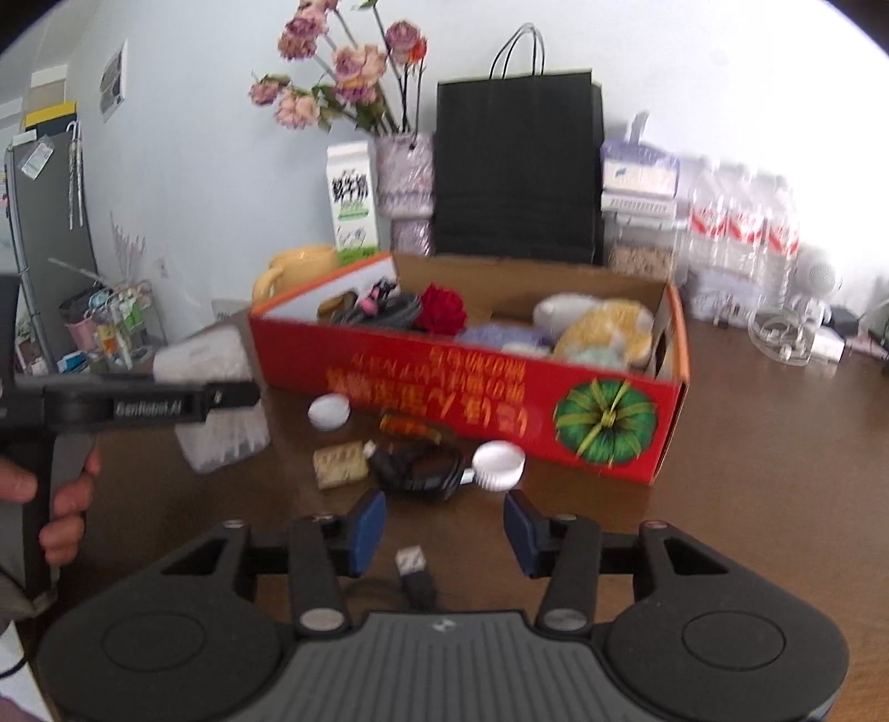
Query: Tell me which of the white cap and the black USB plug sits nearer to the lens.
Result: the black USB plug
Query: Which is closest to the camera between the candy wrapper and the tan packet?
Result: the tan packet
Query: For the white cap, is its width over 20 mm?
Result: yes
Query: Using depth, how far is the black USB plug at pixel column 414, row 572 from the candy wrapper at pixel column 408, row 428? A rough figure will do.
Result: 111 mm
